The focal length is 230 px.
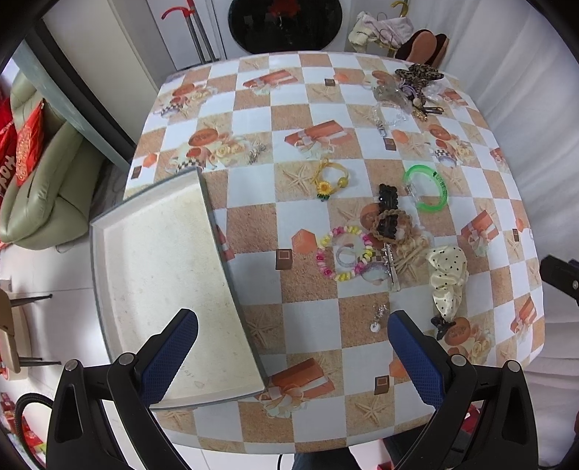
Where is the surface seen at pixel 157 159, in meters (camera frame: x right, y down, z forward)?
(-0.225, -0.132, 0.327)

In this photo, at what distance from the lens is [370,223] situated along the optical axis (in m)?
0.283

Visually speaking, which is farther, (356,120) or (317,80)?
(317,80)

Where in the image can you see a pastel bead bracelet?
(328, 267)

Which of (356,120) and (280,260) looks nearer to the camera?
(280,260)

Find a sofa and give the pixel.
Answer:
[43, 186]

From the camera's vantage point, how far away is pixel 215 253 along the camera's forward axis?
27.4cm

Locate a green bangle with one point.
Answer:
(442, 193)

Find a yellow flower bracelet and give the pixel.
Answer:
[326, 186]

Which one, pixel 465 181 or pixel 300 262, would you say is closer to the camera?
pixel 300 262

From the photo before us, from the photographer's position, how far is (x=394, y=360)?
0.230m

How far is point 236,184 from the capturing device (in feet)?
1.000

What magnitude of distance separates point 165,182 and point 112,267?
0.519 feet

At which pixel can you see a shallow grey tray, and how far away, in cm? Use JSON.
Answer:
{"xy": [105, 230], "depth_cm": 29.0}

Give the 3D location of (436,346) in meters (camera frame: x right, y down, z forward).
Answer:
(0.058, 0.044, 0.068)

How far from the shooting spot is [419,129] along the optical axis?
332 millimetres

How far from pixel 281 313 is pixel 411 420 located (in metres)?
0.241

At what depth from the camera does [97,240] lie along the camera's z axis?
0.268m

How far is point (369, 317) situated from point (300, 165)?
221 millimetres

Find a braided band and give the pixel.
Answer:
(388, 223)

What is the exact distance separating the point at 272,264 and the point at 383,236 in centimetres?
14.7

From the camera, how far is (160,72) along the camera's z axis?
65.4cm

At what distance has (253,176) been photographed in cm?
30.8
